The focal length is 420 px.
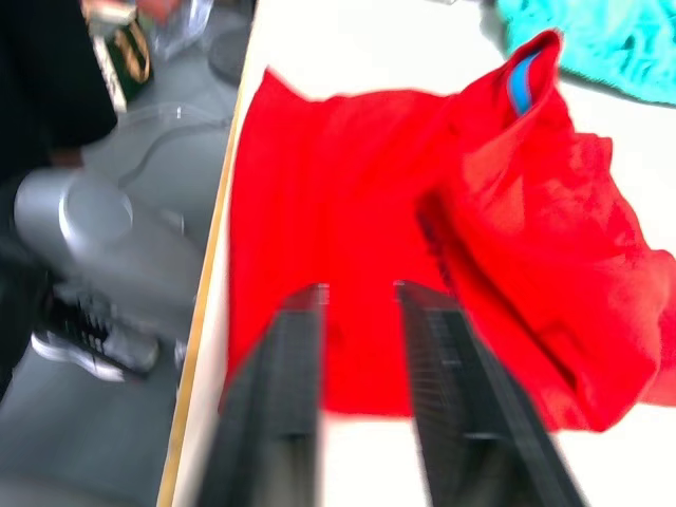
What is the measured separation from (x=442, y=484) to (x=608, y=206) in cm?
20.4

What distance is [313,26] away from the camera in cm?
32.8

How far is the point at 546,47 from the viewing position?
0.764ft

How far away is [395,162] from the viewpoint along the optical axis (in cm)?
21.9

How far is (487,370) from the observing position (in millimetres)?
69

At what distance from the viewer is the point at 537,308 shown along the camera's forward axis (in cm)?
16.6

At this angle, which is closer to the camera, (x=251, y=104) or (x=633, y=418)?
(x=633, y=418)

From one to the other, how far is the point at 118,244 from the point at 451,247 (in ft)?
1.02

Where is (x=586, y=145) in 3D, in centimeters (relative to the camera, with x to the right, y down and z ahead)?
(14.3, -6.2, 23.9)

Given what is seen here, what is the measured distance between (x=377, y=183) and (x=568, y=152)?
0.12 meters

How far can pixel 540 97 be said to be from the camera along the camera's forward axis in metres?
0.22

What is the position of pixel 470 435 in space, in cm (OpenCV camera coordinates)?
(1.9, 2.7, 6.0)

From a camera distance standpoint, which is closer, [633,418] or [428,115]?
[633,418]

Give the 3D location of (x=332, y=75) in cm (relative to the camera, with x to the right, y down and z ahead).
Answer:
(-0.5, -12.4, 29.2)

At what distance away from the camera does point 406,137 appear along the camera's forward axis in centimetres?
23.6

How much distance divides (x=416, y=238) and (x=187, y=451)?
121 millimetres

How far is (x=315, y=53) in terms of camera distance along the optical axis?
30.6 centimetres

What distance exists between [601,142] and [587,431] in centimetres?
17.1

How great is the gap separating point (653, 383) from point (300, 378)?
0.18 m

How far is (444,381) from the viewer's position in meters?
0.07
